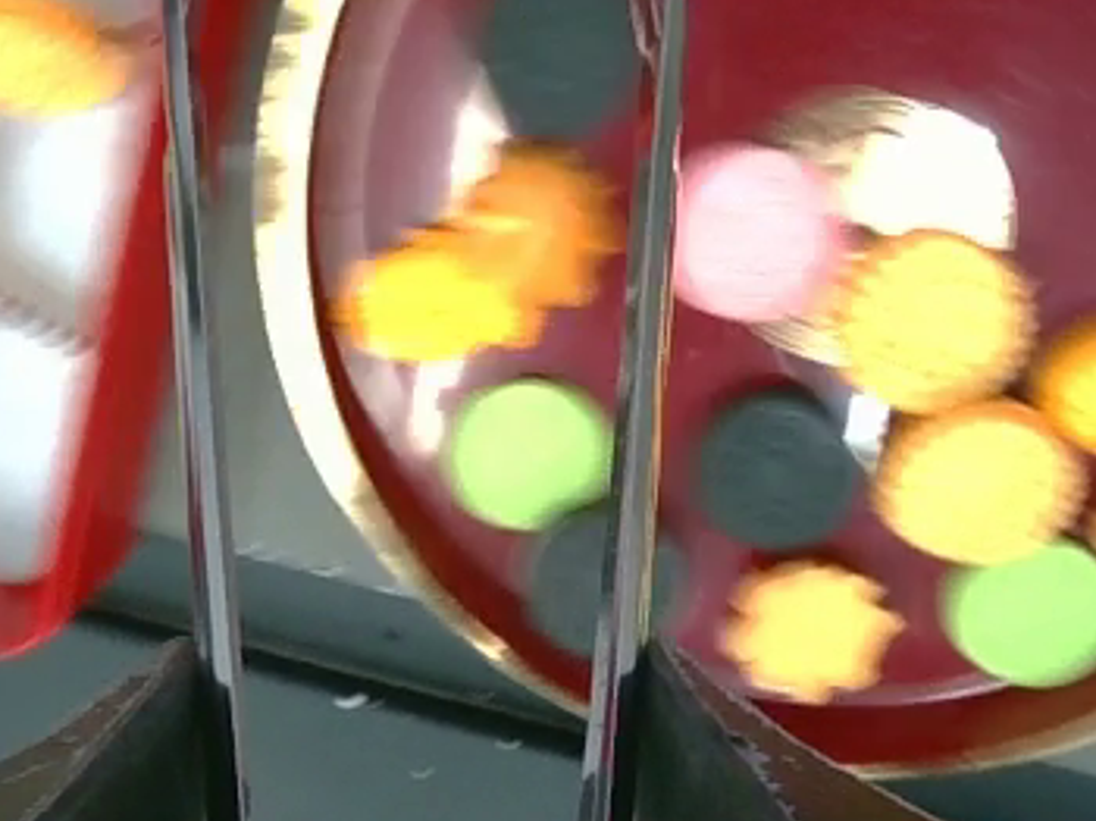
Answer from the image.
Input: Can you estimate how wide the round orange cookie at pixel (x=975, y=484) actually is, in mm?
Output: 53
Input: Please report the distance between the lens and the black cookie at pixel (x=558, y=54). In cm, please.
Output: 30.8
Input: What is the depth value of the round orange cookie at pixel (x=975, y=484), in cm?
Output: 32.2
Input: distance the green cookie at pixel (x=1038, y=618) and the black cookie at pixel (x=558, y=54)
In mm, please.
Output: 202
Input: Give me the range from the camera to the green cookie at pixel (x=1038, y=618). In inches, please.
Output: 13.4
